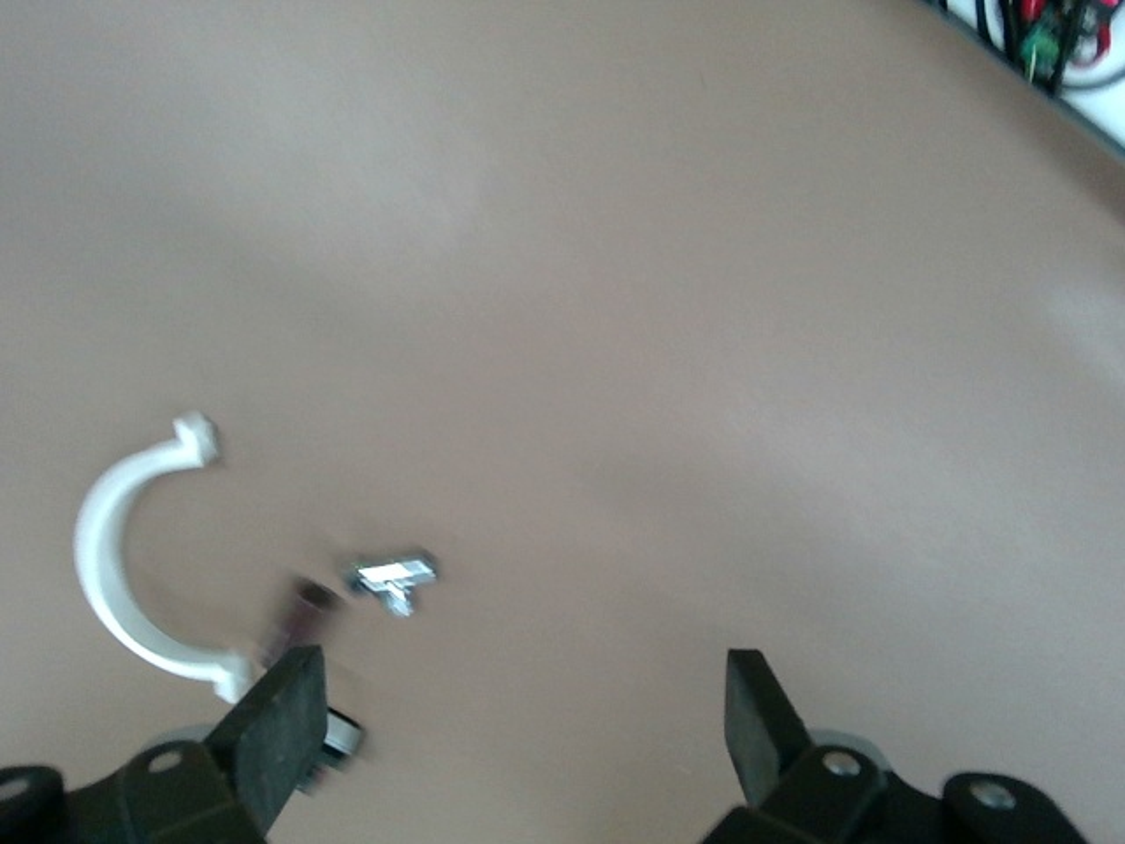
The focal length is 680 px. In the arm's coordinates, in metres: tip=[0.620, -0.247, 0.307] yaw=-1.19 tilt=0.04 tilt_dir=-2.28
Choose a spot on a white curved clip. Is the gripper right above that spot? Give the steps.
White curved clip: pixel (101, 561)
Spot straight below the gripper: (545, 464)
Offset right in the image ≈ -0.309 m
Offset up in the image ≈ -0.058 m
Image right, in the arm's axes = (cos(yaw), sin(yaw)) = (cos(-1.19), sin(-1.19)) = (0.372, -0.928)
Image up, in the arm's axes = (-sin(yaw), cos(yaw)) = (0.928, 0.372)
Move = offset right · image right + offset up · image up = -0.309 · (0.372, -0.928) + (-0.058) · (0.928, 0.372) = (-0.169, 0.265) m
Target = tip + move = (0.620, -0.247) + (-0.169, 0.265) = (0.451, 0.018) m
Distance to move = √((-0.169)² + 0.265²) = 0.314 m
Lined up (within 0.02 m)? 0.314 ≥ 0.02, so no
